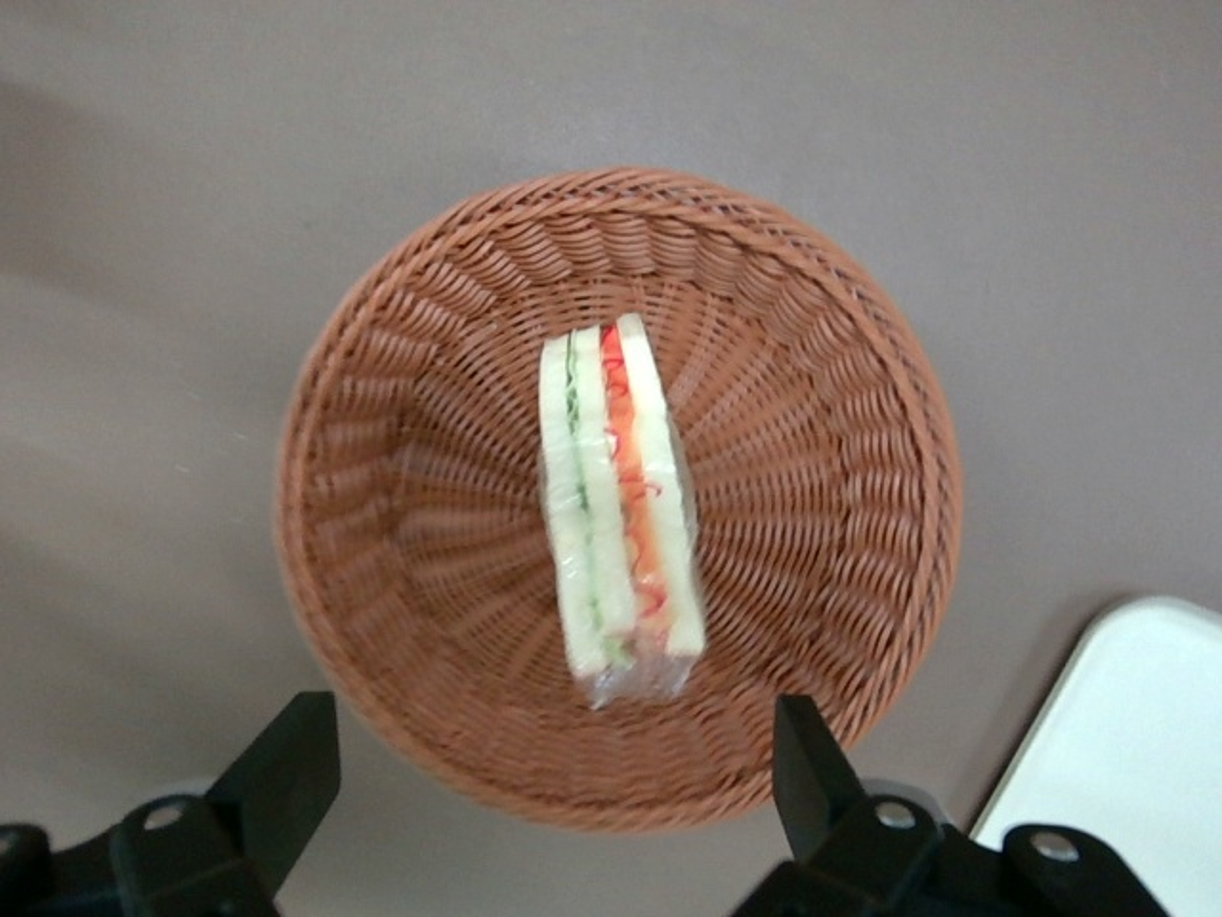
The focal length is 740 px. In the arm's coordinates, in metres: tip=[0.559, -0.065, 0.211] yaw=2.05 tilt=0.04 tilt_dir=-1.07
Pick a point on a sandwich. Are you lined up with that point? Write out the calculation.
Sandwich: at (615, 507)
Spot straight below the gripper: (590, 572)
Gap right in the picture ≈ 0.008 m
Gap up in the picture ≈ 0.020 m
Picture right, in the arm's axes = (cos(yaw), sin(yaw)) = (cos(2.05), sin(2.05)) = (-0.461, 0.887)
Picture up, in the arm's axes = (-sin(yaw), cos(yaw)) = (-0.887, -0.461)
Move = gap right × picture right + gap up × picture up = 0.008 × (-0.461, 0.887) + 0.020 × (-0.887, -0.461) = (-0.021, -0.002) m
Target = tip + move = (0.559, -0.065) + (-0.021, -0.002) = (0.538, -0.067) m
Length of the move = √((-0.021)² + (-0.002)²) = 0.021 m
Lined up (within 0.02 m)? 0.021 ≥ 0.02, so no
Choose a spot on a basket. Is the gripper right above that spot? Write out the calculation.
Basket: at (411, 478)
Spot straight below the gripper: (590, 572)
Gap right in the picture ≈ -0.094 m
Gap up in the picture ≈ 0.015 m
Picture right, in the arm's axes = (cos(yaw), sin(yaw)) = (cos(2.05), sin(2.05)) = (-0.461, 0.887)
Picture up, in the arm's axes = (-sin(yaw), cos(yaw)) = (-0.887, -0.461)
Move = gap right × picture right + gap up × picture up = -0.094 × (-0.461, 0.887) + 0.015 × (-0.887, -0.461) = (0.030, -0.090) m
Target = tip + move = (0.559, -0.065) + (0.030, -0.090) = (0.589, -0.155) m
Length of the move = √(0.030² + (-0.090)²) = 0.095 m
Lined up (within 0.02 m)? 0.095 ≥ 0.02, so no
